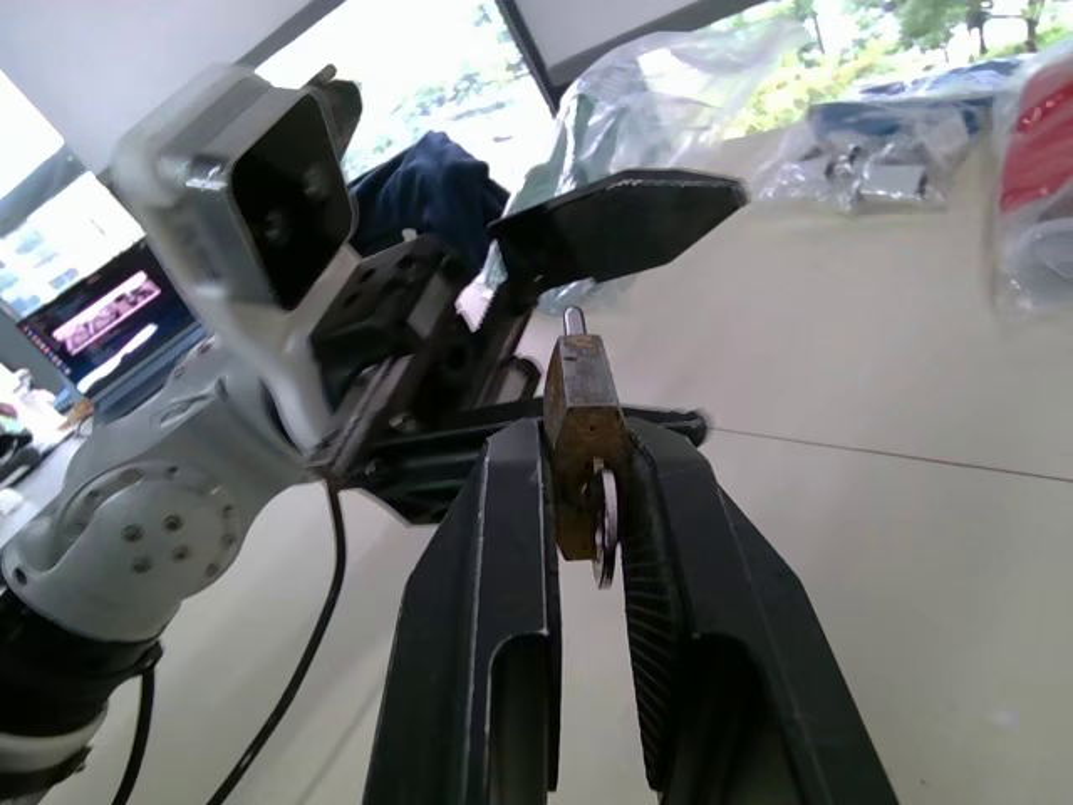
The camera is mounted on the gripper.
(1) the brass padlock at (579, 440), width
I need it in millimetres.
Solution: 11 millimeters wide.
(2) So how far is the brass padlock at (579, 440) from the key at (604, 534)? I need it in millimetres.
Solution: 13 millimeters
